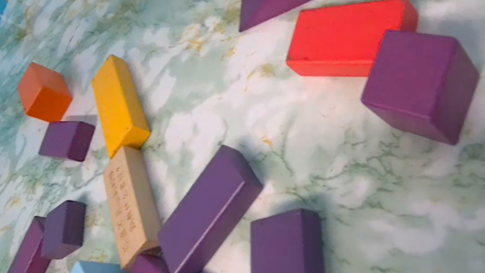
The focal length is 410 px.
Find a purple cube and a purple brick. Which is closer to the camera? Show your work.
Purple cube: pixel (424, 75), depth ≈ 14.2 cm
Purple brick: pixel (224, 191), depth ≈ 20.1 cm
Comparison: 14.2 < 20.1
Answer: purple cube
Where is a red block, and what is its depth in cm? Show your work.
Position in the image: (338, 34)
Edges: (348, 5), (356, 76)
Size in the image = √((356 - 348)² + (76 - 5)²) = 71 px
Physical size ≈ 3.2 cm
Depth = focal length · physical size / size in the image = 410 · 3.2 / 71 = 18.5 cm
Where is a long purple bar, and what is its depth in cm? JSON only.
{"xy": [27, 270], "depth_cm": 29.1}
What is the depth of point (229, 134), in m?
0.234
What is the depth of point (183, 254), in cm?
20.2
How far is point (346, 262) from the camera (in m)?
0.166
